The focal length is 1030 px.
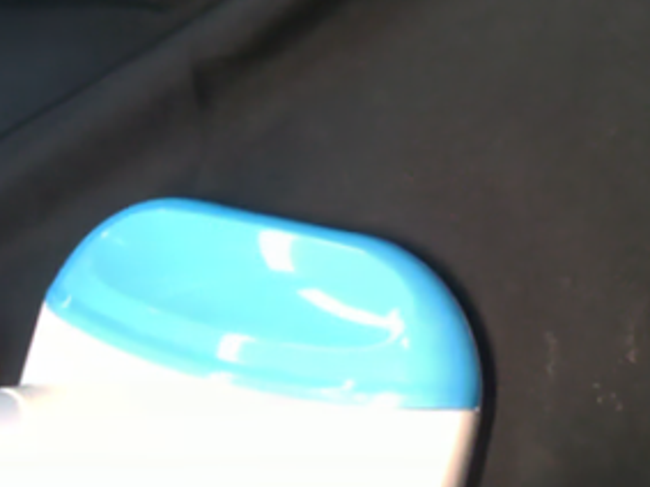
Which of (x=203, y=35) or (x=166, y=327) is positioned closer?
(x=166, y=327)

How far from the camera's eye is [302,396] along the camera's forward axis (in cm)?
29.8

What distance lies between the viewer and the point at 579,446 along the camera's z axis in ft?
0.922

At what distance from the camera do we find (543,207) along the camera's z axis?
29.6 centimetres

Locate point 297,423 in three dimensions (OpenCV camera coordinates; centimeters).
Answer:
(-0.8, 5.1, 29.7)

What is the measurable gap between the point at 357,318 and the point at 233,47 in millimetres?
104

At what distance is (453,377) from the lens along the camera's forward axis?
0.284 meters

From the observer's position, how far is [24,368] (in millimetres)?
384

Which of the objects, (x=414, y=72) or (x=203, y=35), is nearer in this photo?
(x=414, y=72)

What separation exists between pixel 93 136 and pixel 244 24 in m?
0.067

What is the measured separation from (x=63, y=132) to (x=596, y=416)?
204mm

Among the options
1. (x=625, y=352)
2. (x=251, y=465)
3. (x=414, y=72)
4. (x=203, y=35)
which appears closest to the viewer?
(x=625, y=352)

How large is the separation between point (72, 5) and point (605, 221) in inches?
8.12

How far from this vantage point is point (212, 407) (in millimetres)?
309

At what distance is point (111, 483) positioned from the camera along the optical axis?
1.037 ft

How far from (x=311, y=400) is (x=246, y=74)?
4.47 inches

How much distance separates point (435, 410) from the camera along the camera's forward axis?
283 millimetres

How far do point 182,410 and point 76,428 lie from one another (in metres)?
0.031

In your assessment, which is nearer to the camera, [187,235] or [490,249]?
[490,249]

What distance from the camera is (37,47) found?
0.390 meters

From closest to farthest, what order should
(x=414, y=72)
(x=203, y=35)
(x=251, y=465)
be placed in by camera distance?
(x=251, y=465), (x=414, y=72), (x=203, y=35)

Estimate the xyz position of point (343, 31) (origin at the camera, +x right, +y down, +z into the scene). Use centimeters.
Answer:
(0.6, -6.8, 33.4)

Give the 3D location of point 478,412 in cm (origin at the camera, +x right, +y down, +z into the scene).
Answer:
(4.3, 4.7, 28.8)
